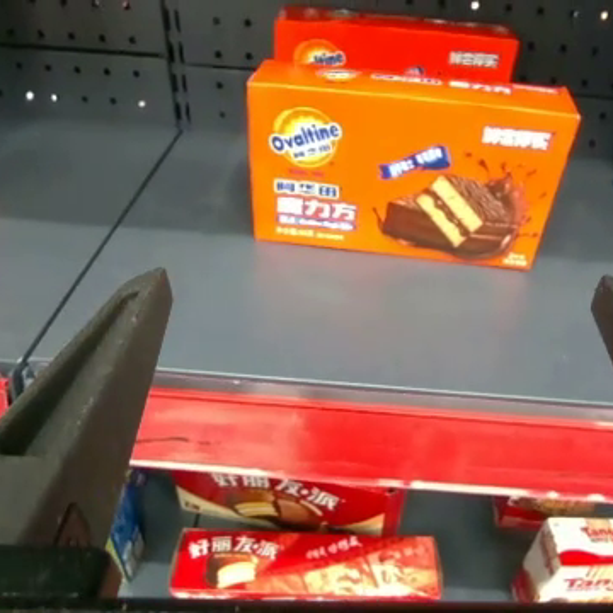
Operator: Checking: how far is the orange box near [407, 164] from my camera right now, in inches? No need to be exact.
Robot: 11 inches
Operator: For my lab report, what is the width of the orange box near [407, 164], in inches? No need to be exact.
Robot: 4 inches
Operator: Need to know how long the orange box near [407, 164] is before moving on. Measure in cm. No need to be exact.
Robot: 15 centimetres
